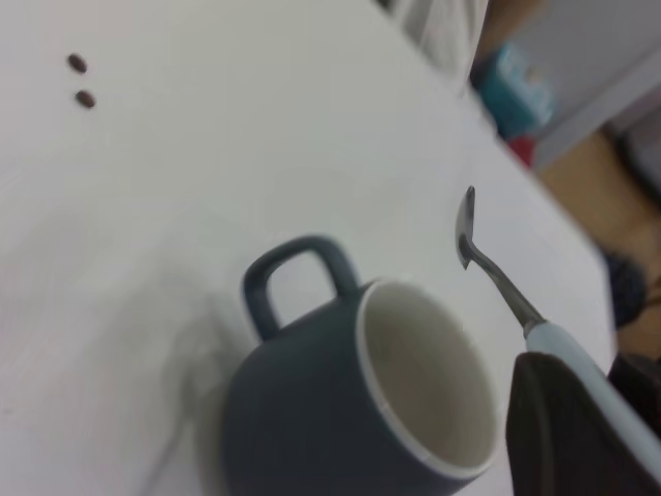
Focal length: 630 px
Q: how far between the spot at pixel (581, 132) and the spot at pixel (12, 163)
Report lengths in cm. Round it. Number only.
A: 154
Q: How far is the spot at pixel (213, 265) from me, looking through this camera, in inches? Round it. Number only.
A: 13
